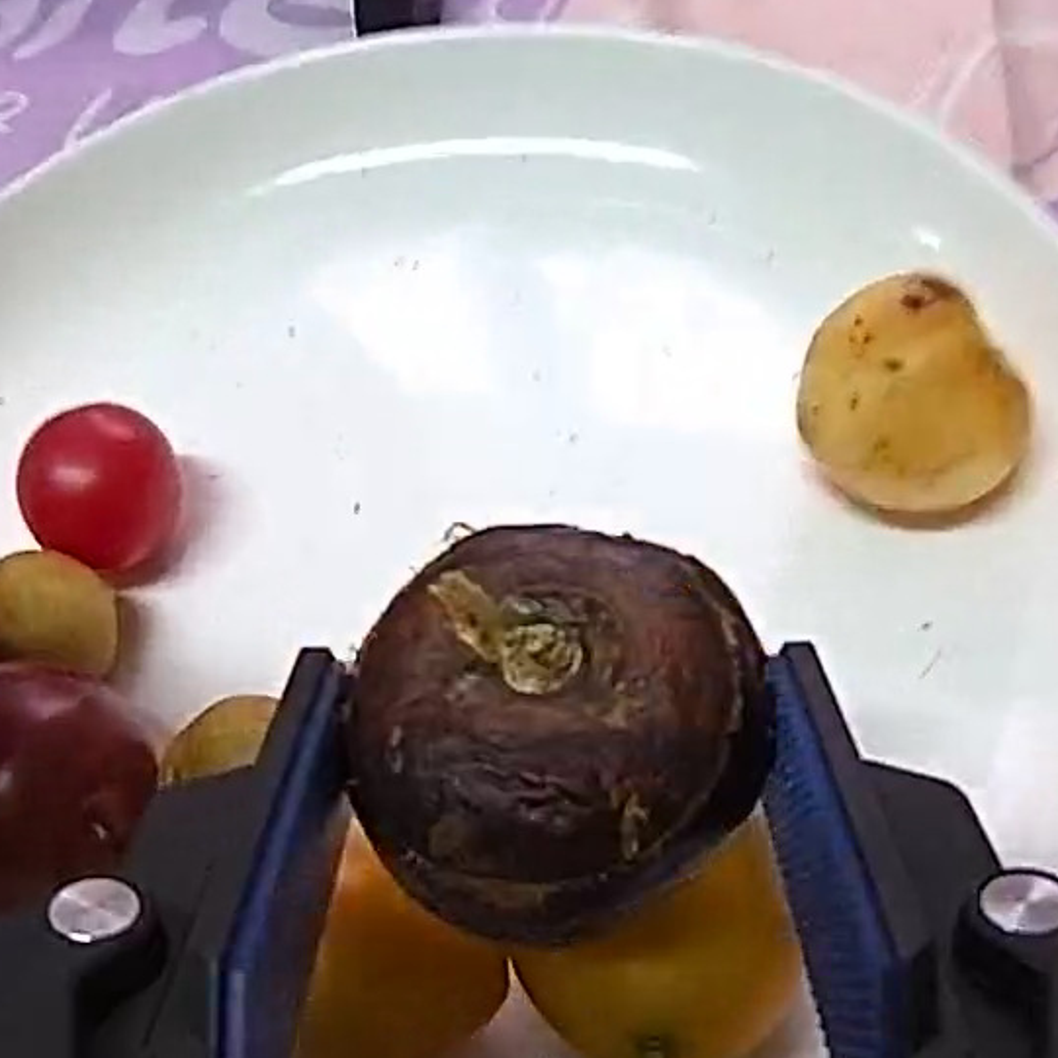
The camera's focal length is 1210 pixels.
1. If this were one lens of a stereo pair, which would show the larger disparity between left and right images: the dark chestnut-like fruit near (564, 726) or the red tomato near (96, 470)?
the dark chestnut-like fruit
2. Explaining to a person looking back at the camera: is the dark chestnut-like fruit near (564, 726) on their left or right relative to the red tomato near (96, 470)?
left
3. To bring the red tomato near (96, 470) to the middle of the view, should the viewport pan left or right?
left
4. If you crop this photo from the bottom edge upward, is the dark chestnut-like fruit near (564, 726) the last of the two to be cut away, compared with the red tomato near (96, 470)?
no
